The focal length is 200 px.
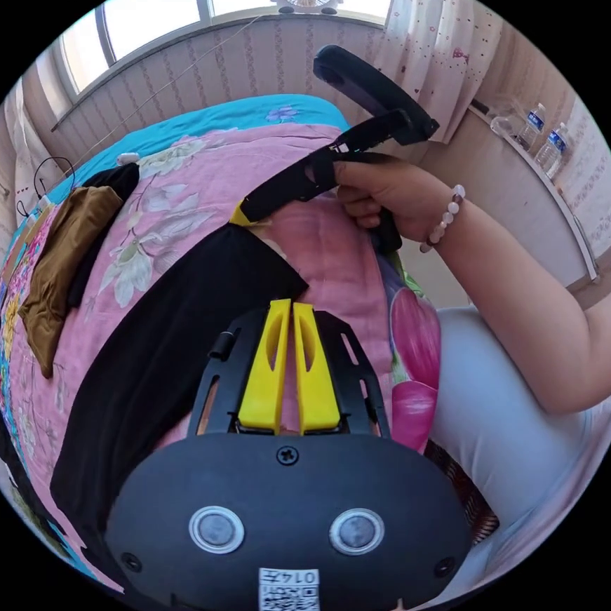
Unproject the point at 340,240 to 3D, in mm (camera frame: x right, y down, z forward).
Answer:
(36, -66, 194)

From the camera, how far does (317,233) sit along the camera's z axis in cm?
19.3

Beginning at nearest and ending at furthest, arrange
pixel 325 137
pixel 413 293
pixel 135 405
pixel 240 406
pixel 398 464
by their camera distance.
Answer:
pixel 398 464, pixel 240 406, pixel 135 405, pixel 413 293, pixel 325 137

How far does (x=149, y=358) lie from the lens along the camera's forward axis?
0.148m

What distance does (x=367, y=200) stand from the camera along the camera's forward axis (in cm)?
16.4

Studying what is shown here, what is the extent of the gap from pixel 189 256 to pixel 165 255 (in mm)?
39

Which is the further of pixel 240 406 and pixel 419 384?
pixel 419 384

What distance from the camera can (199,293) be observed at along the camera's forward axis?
0.169m

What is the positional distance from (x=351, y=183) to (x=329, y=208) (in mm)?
59

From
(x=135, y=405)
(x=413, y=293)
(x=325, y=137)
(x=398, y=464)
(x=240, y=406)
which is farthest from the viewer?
(x=325, y=137)

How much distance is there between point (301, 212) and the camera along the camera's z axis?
19.9 centimetres

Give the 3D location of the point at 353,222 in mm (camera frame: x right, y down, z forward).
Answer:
(53, -92, 203)

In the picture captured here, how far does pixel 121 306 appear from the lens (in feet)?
0.542

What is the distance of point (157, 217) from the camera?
205 millimetres

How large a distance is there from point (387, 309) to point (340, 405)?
14.2cm

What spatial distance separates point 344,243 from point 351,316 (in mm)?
75

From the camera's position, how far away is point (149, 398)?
0.137m

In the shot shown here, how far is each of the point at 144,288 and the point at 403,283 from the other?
11.25 inches

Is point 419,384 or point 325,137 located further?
point 325,137

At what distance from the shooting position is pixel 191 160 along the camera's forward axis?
24.8cm

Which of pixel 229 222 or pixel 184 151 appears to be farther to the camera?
pixel 184 151

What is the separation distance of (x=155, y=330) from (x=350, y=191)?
8.98 inches

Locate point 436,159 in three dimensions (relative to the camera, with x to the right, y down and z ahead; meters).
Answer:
(0.811, -0.872, 0.836)
